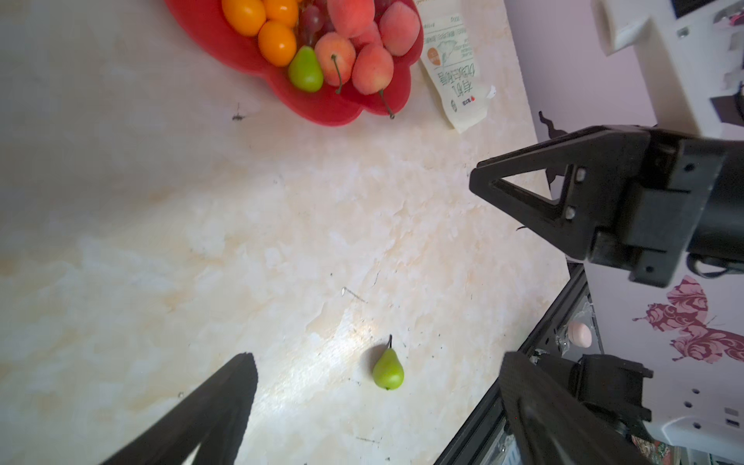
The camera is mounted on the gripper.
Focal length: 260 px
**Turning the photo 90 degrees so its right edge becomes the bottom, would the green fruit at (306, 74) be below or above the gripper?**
above

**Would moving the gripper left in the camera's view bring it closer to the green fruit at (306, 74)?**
yes

